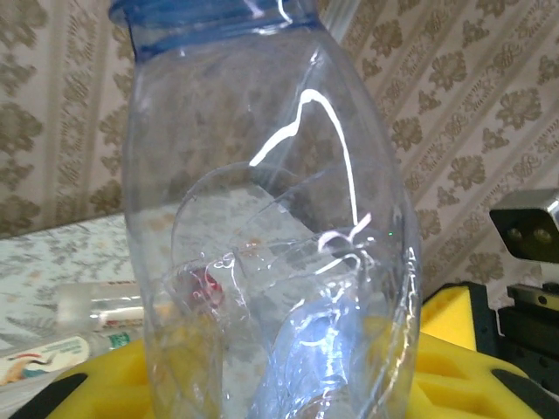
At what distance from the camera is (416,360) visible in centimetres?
7.0

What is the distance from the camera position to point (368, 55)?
0.711 m

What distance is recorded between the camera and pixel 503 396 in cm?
5.5

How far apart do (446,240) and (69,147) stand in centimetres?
69.7

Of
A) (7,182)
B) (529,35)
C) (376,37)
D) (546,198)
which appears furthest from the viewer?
(376,37)

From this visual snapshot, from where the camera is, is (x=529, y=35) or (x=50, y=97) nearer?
(x=50, y=97)

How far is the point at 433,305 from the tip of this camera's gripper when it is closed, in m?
0.193

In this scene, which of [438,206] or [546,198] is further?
[438,206]

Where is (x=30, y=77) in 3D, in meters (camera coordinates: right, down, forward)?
(-0.293, -0.154, 0.391)

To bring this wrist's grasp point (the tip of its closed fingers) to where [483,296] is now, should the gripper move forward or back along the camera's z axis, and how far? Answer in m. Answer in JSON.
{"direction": "forward", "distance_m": 0.153}

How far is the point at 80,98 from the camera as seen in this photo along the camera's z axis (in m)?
0.448

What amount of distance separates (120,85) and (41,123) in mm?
113

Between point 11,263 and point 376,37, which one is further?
point 376,37

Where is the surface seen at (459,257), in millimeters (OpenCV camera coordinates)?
(364, 98, 694)

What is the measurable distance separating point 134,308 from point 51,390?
39.9 cm

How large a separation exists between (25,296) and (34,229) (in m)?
0.137

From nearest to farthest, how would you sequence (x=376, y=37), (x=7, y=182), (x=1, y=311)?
(x=1, y=311) < (x=7, y=182) < (x=376, y=37)

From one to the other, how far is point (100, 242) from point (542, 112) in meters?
0.759

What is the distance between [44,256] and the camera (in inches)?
18.64

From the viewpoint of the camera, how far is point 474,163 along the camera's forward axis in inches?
25.30

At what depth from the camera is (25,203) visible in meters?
0.482

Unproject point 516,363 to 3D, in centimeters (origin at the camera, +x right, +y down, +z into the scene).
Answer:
(16.2, 10.6, 23.2)

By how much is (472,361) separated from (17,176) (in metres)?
0.553

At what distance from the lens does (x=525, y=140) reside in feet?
1.936

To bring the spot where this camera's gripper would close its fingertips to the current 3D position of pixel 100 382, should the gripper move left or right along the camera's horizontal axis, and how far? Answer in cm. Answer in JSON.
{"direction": "left", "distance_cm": 3.5}

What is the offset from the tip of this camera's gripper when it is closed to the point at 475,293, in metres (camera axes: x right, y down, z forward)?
(0.138, 0.026, 0.151)

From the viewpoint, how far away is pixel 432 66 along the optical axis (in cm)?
64.8
